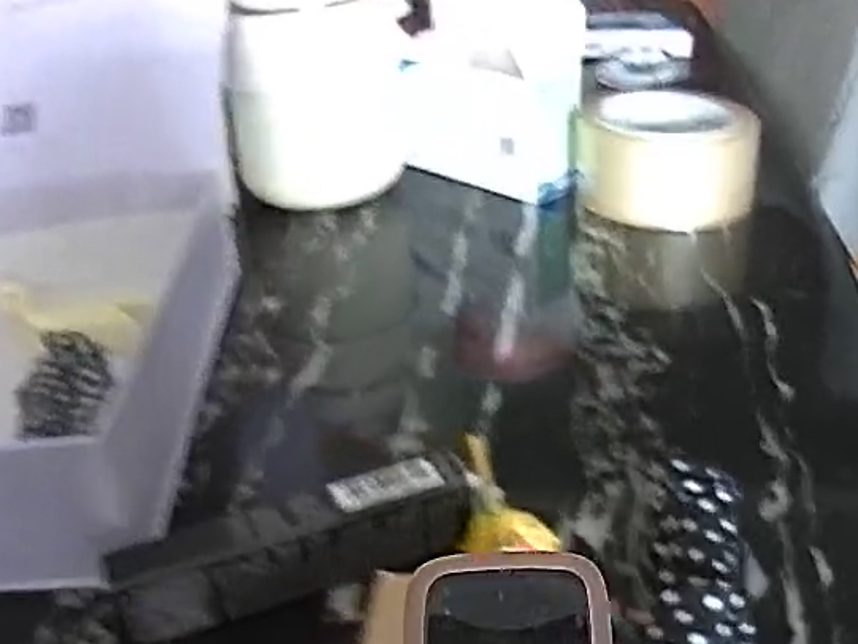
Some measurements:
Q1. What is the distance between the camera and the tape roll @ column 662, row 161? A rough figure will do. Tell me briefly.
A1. Roughly 0.49 meters.

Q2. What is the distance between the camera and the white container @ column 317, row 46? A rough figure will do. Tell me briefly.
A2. Roughly 0.47 meters.

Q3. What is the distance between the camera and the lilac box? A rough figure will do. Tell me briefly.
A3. Roughly 0.44 meters.

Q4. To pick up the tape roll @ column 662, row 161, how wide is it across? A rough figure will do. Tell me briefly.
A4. I'd put it at 0.10 meters.

